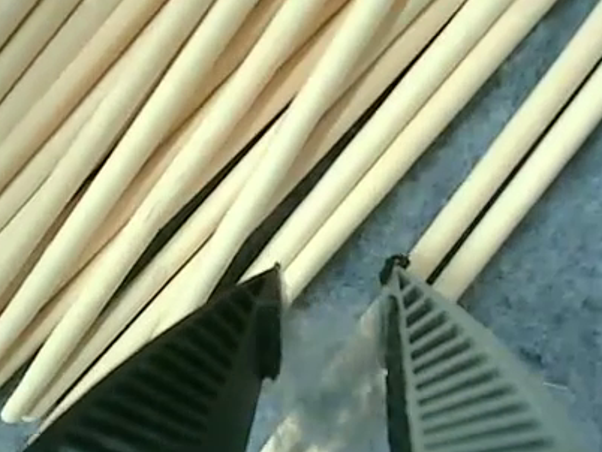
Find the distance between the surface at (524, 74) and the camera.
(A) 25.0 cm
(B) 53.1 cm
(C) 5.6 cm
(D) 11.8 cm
D
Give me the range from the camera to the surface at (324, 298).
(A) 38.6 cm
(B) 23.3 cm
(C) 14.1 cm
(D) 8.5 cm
C
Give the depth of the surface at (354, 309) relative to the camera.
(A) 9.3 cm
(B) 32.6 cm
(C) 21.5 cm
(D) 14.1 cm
D
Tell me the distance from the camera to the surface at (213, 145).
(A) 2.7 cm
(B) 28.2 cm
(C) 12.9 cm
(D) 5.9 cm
C
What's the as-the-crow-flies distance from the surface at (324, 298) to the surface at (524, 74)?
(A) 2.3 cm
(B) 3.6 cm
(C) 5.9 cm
C
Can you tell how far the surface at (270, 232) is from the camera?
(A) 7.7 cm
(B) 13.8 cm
B
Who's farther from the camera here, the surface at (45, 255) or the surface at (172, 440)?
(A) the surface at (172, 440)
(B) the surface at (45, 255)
B
